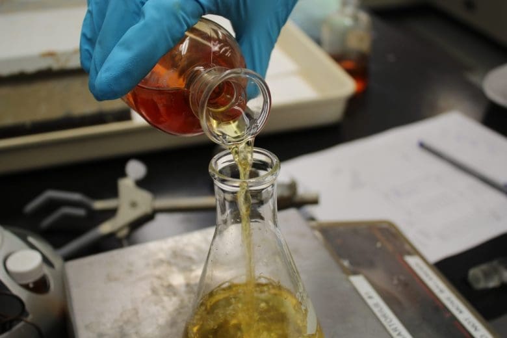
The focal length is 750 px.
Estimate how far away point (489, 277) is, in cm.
53.9
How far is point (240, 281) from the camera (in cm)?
42.7
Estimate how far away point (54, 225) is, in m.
0.591
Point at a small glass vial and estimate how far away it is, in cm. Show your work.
Position in the image: (28, 270)
Edges: (13, 253), (45, 292)
Span in pixels = sqrt((45 - 13)^2 + (292 - 253)^2) = 50 px
Real span ≈ 3.1 cm
Depth = focal length * real span / span in pixels = 750 * 3.1 / 50 = 46.5 cm
